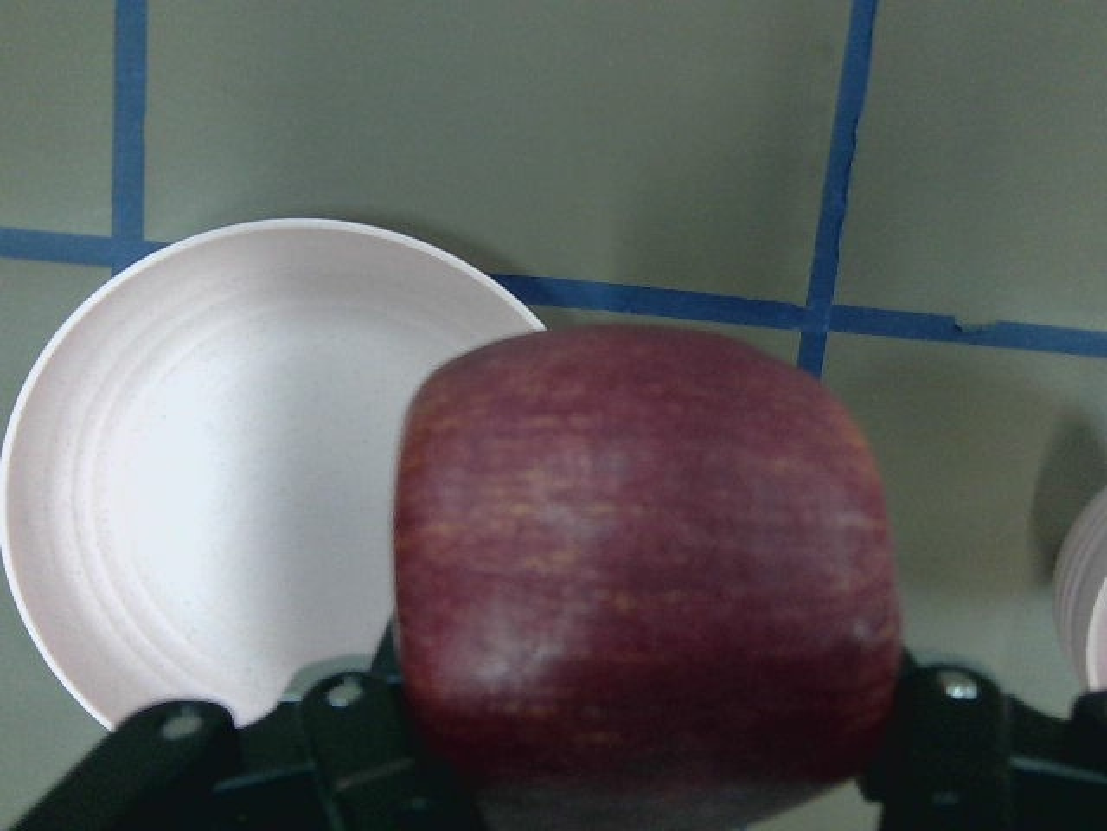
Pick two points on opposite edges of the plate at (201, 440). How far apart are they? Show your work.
True span ~ 18.6 cm
Edges: (95, 717), (350, 224)
Span in the image = sqrt((350 - 95)**2 + (717 - 224)**2) = 555 px
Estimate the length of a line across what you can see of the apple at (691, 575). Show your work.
True span ~ 6.5 cm
Edges: (397, 581), (893, 572)
Span in the image = sqrt((893 - 397)**2 + (581 - 572)**2) = 496 px
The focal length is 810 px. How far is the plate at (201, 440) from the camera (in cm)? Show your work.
Depth = focal length * true span / span in the image = 810 * 18.6 / 555 = 27.1 cm
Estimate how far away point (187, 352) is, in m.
0.269
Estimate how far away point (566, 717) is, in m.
0.094
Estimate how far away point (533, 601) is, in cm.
9.5
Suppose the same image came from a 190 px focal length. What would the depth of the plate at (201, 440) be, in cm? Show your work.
Depth = focal length * true span / span in the image = 190 * 18.6 / 555 = 6.4 cm
